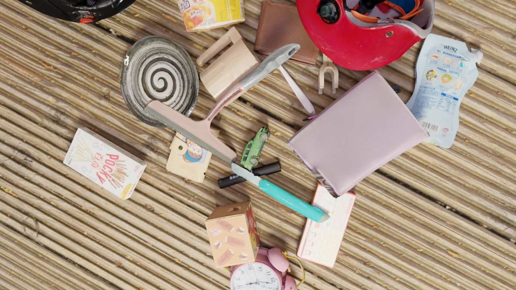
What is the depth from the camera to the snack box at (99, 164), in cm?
76.1
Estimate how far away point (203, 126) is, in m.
0.625
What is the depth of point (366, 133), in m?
0.609
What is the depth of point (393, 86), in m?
0.696
